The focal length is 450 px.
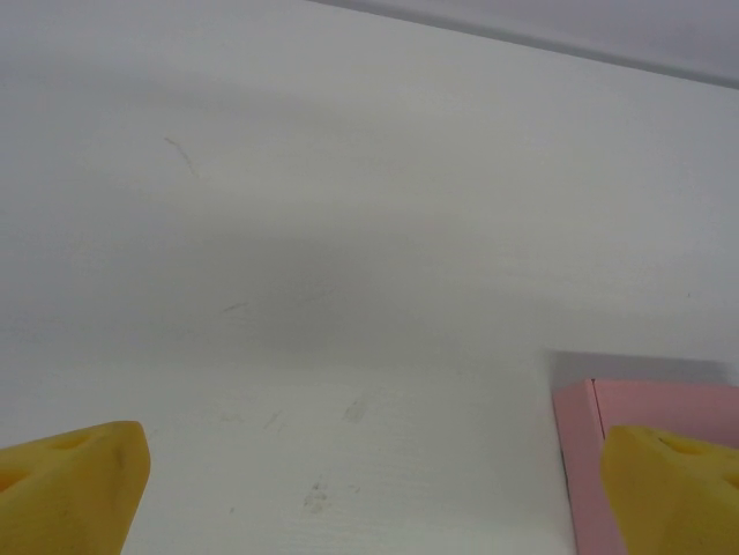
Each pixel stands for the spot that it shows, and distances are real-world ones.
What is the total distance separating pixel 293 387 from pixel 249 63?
28.3cm

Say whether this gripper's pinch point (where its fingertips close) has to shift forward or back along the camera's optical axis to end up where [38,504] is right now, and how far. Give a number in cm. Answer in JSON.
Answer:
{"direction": "back", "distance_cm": 2.7}

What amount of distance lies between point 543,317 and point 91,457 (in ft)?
1.01

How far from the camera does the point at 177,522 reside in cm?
23.5

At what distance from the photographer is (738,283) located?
37.7 cm

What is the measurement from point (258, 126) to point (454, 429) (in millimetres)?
269

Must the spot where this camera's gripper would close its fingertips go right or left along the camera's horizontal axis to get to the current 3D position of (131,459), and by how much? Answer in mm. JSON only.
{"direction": "left", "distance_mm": 49}

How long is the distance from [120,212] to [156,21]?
19.9cm

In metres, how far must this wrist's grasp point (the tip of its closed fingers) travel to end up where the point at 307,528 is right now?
0.18

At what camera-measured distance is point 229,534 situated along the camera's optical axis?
0.777ft

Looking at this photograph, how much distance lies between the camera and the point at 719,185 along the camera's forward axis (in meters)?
0.43

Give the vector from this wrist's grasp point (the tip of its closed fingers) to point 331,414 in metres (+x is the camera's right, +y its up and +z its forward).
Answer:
(-0.022, -0.048, 0.180)

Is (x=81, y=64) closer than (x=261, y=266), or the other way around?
(x=261, y=266)

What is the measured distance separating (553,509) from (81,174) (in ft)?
1.25

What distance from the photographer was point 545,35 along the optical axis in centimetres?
48.6

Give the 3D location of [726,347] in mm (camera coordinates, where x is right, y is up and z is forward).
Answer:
(279, -54, 346)

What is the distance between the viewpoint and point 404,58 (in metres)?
0.43

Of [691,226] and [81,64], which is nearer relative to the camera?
[81,64]

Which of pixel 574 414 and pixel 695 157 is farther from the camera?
pixel 695 157

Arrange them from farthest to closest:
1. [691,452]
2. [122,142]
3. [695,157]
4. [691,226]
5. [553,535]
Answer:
[695,157] → [691,226] → [122,142] → [553,535] → [691,452]

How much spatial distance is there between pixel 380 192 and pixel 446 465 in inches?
7.86

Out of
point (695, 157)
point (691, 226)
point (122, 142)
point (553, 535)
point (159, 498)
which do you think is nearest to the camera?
point (159, 498)

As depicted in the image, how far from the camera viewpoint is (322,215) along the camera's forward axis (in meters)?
0.33

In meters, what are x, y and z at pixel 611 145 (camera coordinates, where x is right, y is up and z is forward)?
(0.233, 0.125, 0.425)

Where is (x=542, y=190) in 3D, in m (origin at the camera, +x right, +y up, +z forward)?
(0.150, 0.074, 0.383)

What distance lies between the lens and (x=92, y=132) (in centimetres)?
33.1

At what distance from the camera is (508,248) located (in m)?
0.35
